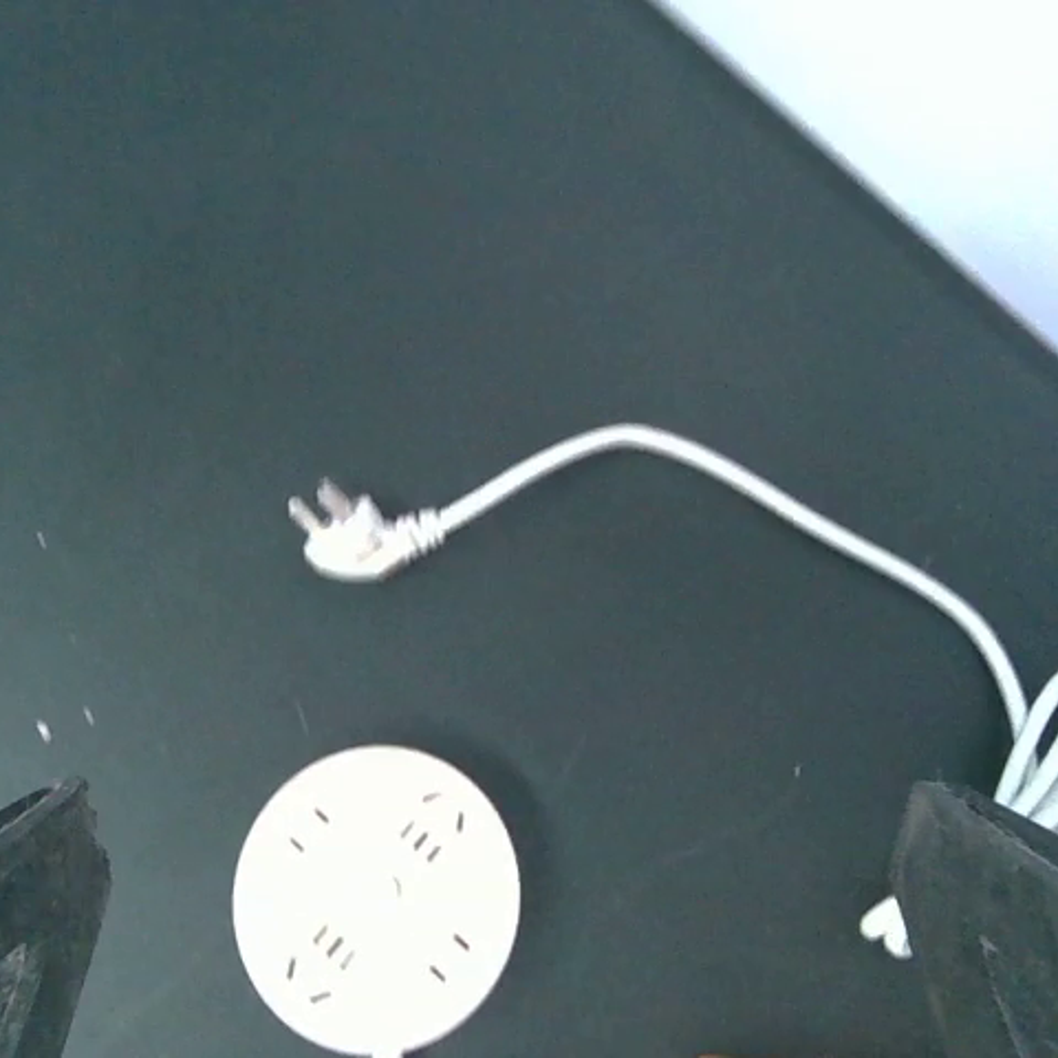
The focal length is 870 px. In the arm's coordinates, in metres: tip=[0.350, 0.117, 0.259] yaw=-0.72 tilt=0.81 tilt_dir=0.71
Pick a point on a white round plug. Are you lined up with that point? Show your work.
White round plug: pixel (380, 869)
Spot straight below the gripper: (402, 842)
Offset right in the image ≈ -0.007 m
Offset up in the image ≈ -0.009 m
Image right, in the arm's axes = (cos(yaw), sin(yaw)) = (cos(-0.72), sin(-0.72)) = (0.752, -0.659)
Image up, in the arm's axes = (-sin(yaw), cos(yaw)) = (0.659, 0.752)
Move = offset right × image right + offset up × image up = -0.007 × (0.752, -0.659) + (-0.009) × (0.659, 0.752) = (-0.011, -0.002) m
Target = tip + move = (0.350, 0.117) + (-0.011, -0.002) = (0.339, 0.115) m
Distance to move = √((-0.011)² + (-0.002)²) = 0.011 m
Lined up (within 0.02 m)? 0.011 < 0.02, so yes
